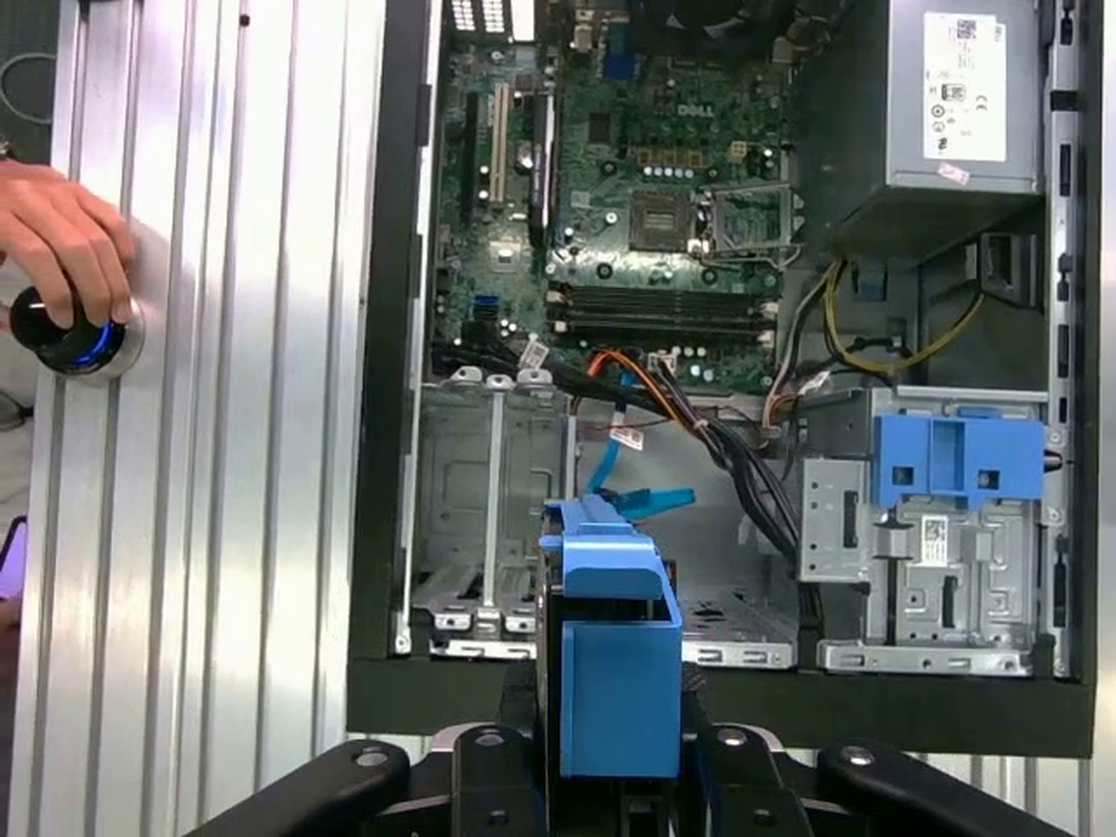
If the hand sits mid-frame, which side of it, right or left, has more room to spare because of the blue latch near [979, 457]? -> left
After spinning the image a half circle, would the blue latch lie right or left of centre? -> left
